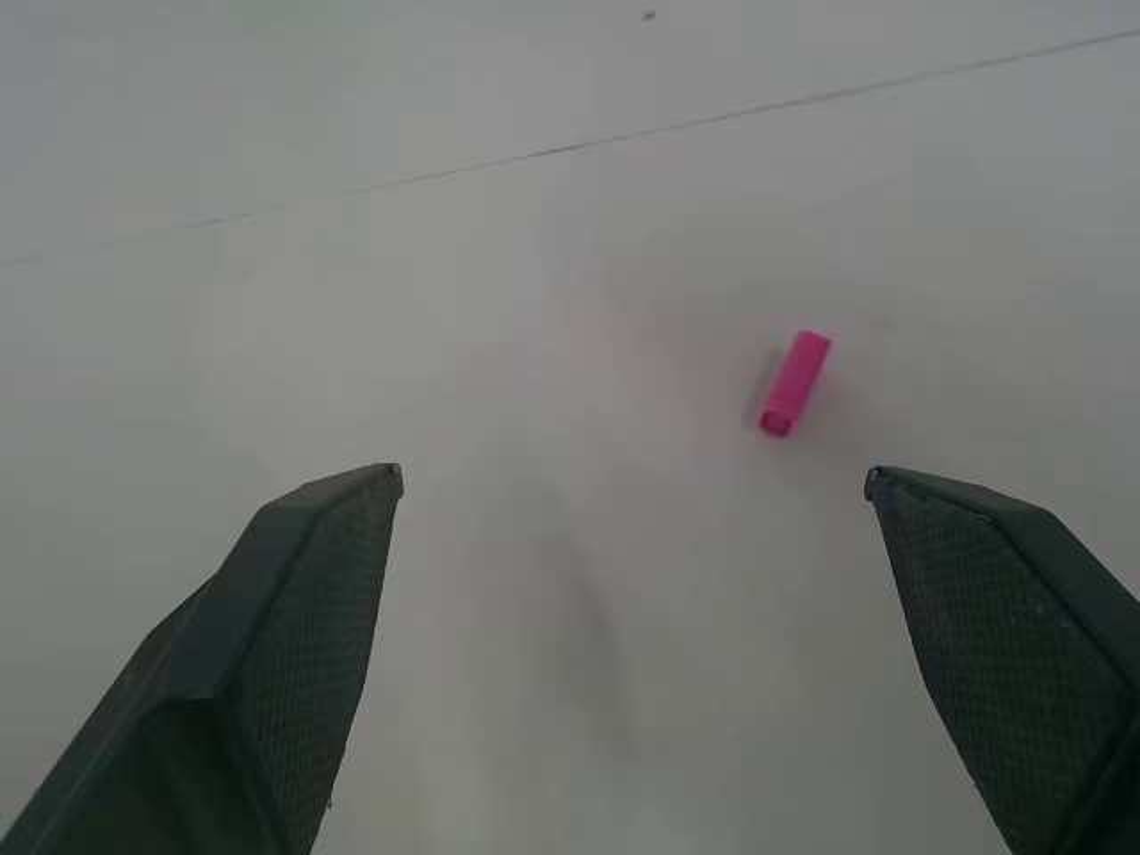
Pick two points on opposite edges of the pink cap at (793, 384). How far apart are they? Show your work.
Physical size ≈ 2.9 cm
Opposite edges: (772, 433), (816, 334)
Apparent size = sqrt((816 - 772)^2 + (433 - 334)^2) = 108 px
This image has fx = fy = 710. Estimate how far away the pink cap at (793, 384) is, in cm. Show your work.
Distance = focal length * physical size / apparent size = 710 * 2.9 / 108 = 19.1 cm
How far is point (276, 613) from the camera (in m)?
0.062
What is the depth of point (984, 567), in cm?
7.4
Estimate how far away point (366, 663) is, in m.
0.087
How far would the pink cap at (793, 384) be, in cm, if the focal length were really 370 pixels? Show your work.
Distance = focal length * physical size / apparent size = 370 * 2.9 / 108 = 9.9 cm
